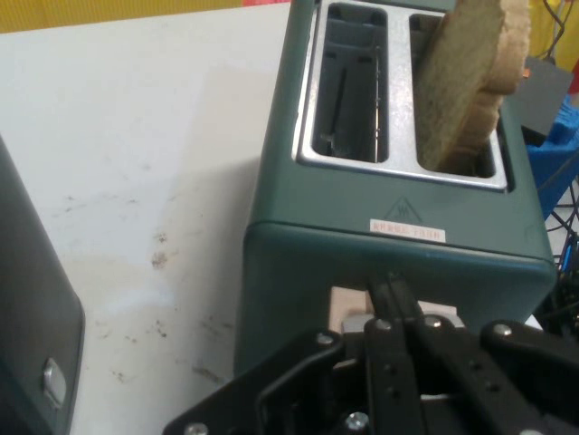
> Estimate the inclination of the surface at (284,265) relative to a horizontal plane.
90 degrees.
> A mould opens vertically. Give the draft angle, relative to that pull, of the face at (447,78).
10 degrees.
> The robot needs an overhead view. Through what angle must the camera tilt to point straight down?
41 degrees.
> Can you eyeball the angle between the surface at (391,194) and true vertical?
88 degrees.
